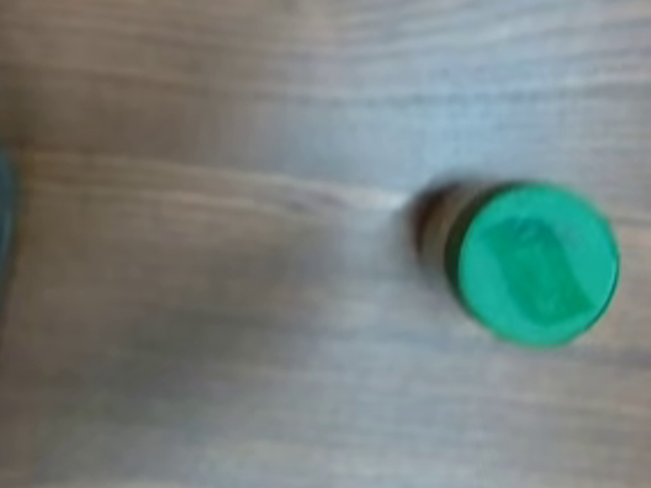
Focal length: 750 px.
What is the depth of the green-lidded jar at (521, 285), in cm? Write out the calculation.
Real size ≈ 6.2 cm
Edge pixels: (521, 184), (521, 342)
Size in pixels = 342 − 184 = 158 px
Distance from the camera = focal length × real size / size in pixels = 750 × 6.2 / 158 = 29.4 cm
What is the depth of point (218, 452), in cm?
37.4
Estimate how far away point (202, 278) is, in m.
0.37
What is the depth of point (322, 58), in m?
0.37
